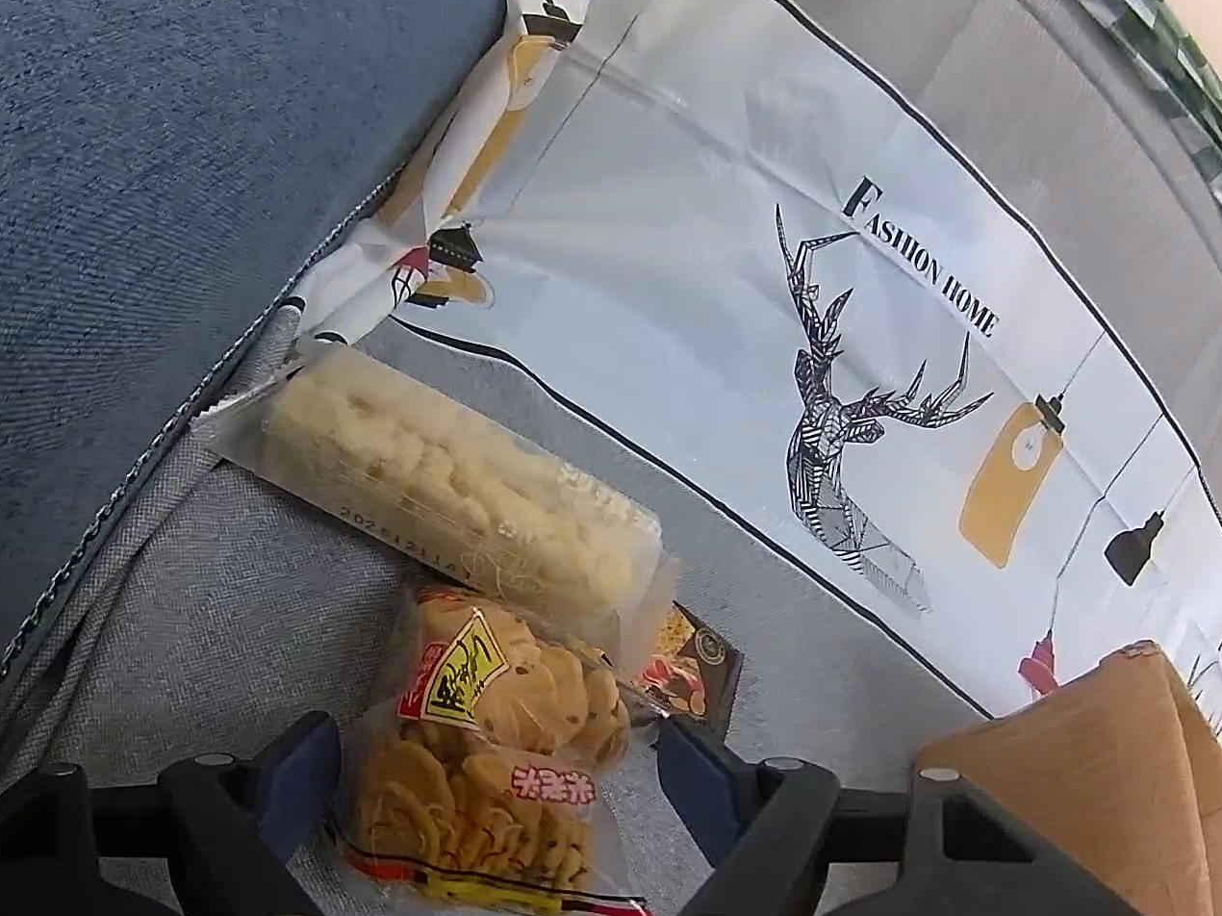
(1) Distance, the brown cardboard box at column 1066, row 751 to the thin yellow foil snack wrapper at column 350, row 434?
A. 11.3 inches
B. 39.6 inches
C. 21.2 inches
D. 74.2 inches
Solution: A
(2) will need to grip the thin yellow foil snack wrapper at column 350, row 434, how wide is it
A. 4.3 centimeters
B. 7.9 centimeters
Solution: A
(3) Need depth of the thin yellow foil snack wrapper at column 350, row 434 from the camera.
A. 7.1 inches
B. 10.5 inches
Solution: A
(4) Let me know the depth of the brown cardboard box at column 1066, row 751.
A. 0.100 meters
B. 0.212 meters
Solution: B
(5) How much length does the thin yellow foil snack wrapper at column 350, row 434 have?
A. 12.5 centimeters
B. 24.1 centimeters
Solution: A
